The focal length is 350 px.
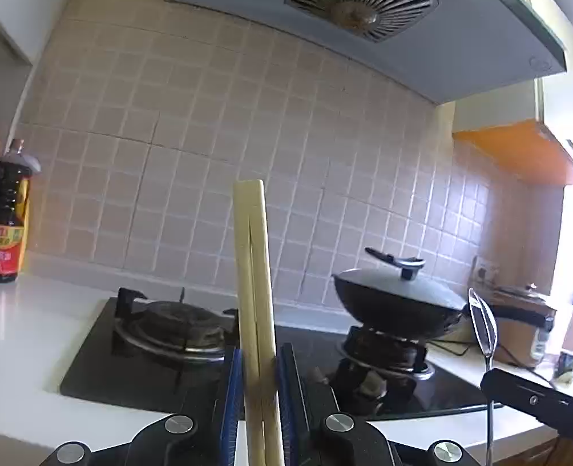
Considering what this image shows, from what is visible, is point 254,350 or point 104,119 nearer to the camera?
point 254,350

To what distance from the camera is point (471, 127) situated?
0.998m

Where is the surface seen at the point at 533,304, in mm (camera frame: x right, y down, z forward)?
(780, 197, 881)

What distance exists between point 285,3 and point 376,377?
87.3 centimetres

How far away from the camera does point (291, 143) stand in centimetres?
88.6

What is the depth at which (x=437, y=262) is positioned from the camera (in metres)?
1.073

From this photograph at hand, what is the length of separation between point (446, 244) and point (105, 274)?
1.015 m

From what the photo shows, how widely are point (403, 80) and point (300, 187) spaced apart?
49.3cm

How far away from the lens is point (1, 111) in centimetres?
59.7

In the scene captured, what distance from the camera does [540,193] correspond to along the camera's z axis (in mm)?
1199

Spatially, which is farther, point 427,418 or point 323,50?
point 323,50

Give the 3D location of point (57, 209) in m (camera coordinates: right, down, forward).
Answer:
(-0.532, -0.068, 0.697)

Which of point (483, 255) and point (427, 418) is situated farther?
point (483, 255)

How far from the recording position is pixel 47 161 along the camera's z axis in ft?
2.230

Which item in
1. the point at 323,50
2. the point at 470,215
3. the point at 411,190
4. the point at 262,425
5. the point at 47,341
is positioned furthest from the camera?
the point at 470,215

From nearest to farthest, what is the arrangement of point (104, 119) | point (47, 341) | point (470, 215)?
1. point (47, 341)
2. point (104, 119)
3. point (470, 215)

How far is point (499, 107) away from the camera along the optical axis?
0.883 metres

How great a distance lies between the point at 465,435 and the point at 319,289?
0.586 meters

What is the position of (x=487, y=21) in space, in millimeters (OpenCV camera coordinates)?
(454, -484, 587)

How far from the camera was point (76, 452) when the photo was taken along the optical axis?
0.057 metres

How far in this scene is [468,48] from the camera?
0.716 m

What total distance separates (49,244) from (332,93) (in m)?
0.828

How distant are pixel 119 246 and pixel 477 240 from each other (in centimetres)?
115.3
